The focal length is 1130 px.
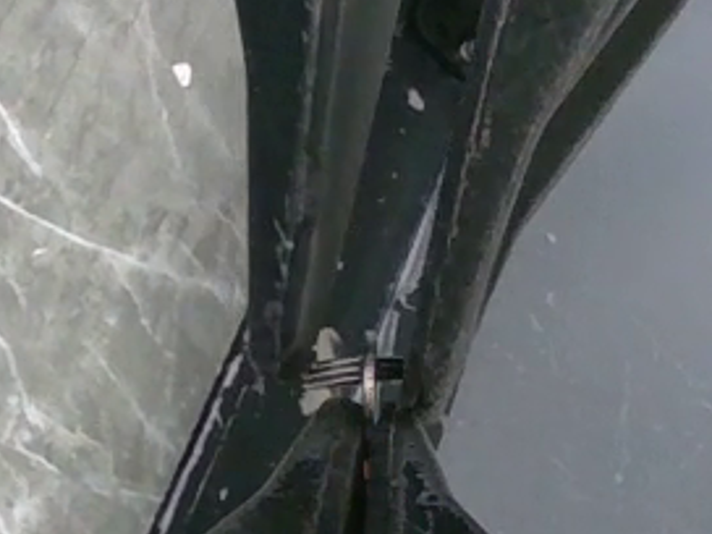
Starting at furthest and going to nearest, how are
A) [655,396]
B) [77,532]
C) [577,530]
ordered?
[655,396]
[577,530]
[77,532]

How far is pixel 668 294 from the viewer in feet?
2.203

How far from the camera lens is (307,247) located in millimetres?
132

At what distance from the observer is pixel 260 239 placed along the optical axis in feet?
0.437

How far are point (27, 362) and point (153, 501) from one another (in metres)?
0.074

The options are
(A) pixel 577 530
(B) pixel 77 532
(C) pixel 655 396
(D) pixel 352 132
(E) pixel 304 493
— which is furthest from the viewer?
(C) pixel 655 396

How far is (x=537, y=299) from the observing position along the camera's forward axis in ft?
1.957

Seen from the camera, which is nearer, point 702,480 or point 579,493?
point 579,493

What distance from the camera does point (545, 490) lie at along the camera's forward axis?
578 mm

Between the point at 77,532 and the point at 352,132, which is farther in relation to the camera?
the point at 77,532

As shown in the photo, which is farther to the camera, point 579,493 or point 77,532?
point 579,493

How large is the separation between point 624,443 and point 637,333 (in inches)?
2.58

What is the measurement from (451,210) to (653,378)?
1.810 ft

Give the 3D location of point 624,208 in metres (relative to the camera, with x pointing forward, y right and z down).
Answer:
(0.657, 0.158, -0.034)

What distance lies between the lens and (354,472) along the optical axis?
11.5 cm

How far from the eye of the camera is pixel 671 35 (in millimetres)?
716

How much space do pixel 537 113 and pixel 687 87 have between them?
637 mm

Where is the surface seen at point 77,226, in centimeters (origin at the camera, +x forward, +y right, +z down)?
(44.5, -10.7, -1.6)

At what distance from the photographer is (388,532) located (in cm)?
9.7

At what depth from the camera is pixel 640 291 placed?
25.77 inches

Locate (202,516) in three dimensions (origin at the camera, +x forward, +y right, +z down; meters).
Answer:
(0.459, -0.061, 0.101)

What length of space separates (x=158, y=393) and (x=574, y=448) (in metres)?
0.247

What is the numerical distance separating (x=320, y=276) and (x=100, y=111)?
342 millimetres
